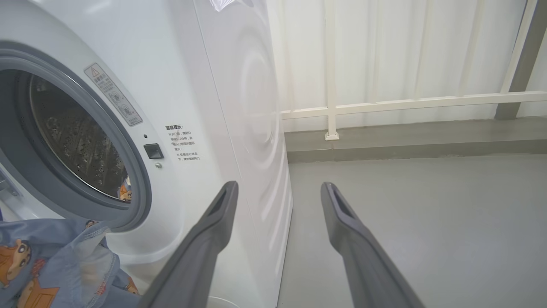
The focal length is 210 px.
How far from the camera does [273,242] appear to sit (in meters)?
0.499

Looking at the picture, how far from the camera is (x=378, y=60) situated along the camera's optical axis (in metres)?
0.950

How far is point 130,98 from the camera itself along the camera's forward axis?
0.814 ft

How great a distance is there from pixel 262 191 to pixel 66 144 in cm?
53.9

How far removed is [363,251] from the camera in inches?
2.68

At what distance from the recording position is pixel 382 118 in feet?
3.811

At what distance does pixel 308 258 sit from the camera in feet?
2.047

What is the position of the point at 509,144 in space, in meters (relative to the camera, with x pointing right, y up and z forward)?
(1.006, 0.111, 0.866)

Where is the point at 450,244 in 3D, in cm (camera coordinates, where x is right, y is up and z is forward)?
(49.0, -20.6, 57.8)

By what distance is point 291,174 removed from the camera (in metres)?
1.074

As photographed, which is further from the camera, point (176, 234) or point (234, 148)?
point (176, 234)

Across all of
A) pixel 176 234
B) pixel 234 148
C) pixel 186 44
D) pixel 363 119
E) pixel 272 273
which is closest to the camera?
pixel 186 44

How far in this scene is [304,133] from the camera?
1312 millimetres

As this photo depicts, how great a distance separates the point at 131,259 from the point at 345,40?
1125 millimetres

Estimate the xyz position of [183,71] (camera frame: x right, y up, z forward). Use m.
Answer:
(-0.088, 0.096, 0.202)

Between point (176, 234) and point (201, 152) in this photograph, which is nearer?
point (201, 152)

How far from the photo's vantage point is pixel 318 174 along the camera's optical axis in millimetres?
1020

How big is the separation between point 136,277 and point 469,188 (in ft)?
3.515

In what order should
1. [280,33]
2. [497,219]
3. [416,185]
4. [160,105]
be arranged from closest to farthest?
[160,105]
[497,219]
[416,185]
[280,33]

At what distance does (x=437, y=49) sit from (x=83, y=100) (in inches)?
48.80

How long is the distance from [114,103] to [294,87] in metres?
0.963

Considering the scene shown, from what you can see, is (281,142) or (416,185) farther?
(416,185)

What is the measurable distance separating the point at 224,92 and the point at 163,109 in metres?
0.080
